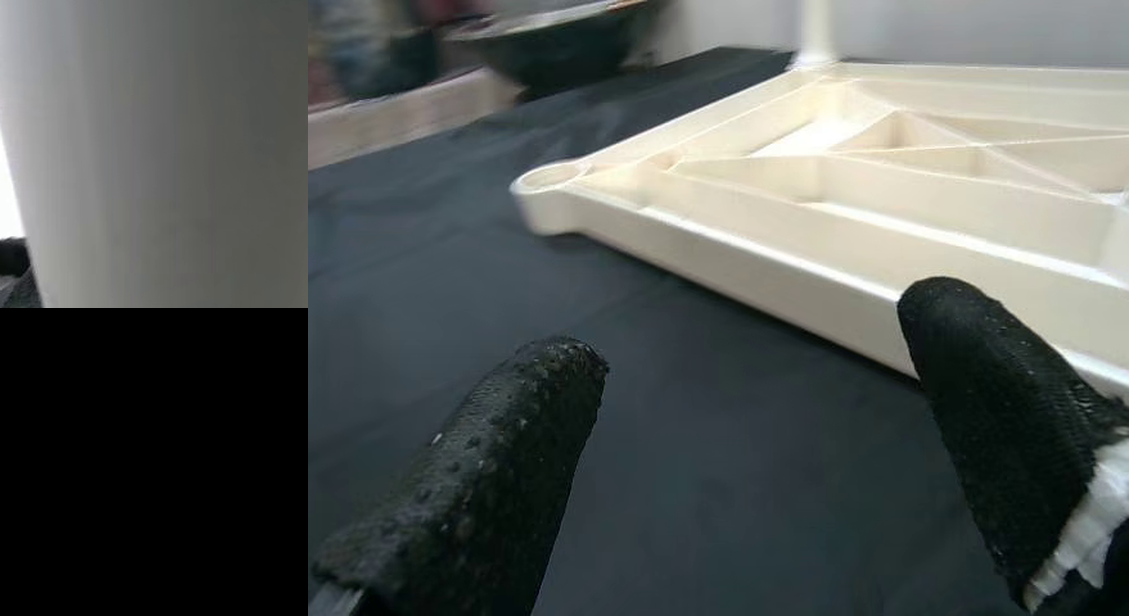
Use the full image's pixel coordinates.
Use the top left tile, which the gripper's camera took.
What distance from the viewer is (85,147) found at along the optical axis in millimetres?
50

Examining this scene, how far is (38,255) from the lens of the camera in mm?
62

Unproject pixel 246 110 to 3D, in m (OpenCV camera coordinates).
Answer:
(0.009, -0.004, 0.044)

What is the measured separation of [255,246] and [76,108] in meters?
0.024

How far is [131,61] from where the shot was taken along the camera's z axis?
0.045 metres

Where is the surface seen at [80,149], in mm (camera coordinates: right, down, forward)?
(-8, 0, 50)

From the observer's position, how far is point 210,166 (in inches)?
1.83

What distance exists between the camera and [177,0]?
4.2 cm

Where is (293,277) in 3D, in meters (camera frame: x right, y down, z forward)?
(0.015, 0.013, 0.050)

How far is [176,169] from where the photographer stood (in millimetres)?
47

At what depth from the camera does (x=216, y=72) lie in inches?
1.71

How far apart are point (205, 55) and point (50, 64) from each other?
16 millimetres

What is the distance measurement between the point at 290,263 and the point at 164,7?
0.029 meters

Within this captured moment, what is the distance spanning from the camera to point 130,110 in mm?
46

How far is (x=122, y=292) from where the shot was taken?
0.055 meters
